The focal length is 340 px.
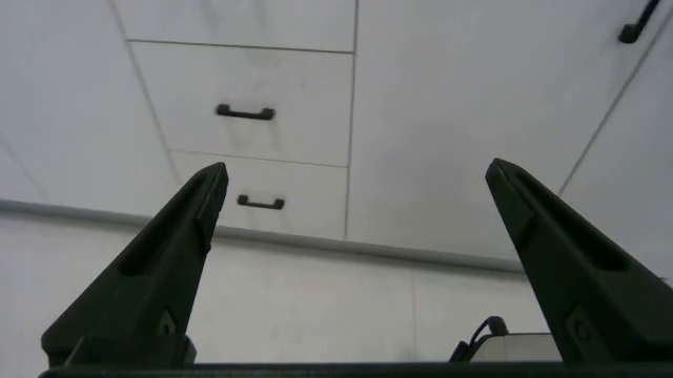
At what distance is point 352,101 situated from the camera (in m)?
0.573

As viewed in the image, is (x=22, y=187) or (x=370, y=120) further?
(x=22, y=187)

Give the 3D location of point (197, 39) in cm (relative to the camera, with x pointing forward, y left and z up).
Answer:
(54.7, 22.2, 25.0)

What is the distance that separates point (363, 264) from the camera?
87.1 centimetres

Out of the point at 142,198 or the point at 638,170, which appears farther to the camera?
the point at 142,198

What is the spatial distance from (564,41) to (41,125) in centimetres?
97.3

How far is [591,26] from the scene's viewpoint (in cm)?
44.4

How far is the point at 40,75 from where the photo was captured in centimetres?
64.3

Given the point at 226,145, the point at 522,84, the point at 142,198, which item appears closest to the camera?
the point at 522,84

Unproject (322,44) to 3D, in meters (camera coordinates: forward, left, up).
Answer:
(0.520, 0.021, 0.229)

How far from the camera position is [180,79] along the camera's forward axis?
597 millimetres

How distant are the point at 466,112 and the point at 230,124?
416 mm

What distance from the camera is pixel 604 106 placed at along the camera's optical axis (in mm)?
506

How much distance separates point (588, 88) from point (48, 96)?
3.116 ft

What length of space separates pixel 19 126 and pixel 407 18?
0.834m

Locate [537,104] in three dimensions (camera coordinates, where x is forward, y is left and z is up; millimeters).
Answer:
(522, -308, 139)

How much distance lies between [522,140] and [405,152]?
191 mm

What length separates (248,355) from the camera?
717 millimetres

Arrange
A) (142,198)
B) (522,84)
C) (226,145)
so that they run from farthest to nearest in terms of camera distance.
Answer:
(142,198)
(226,145)
(522,84)

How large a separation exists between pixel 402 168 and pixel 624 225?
430 millimetres

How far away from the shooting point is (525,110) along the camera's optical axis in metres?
0.531

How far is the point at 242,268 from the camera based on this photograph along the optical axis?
86.4 centimetres

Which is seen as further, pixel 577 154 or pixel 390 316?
pixel 390 316
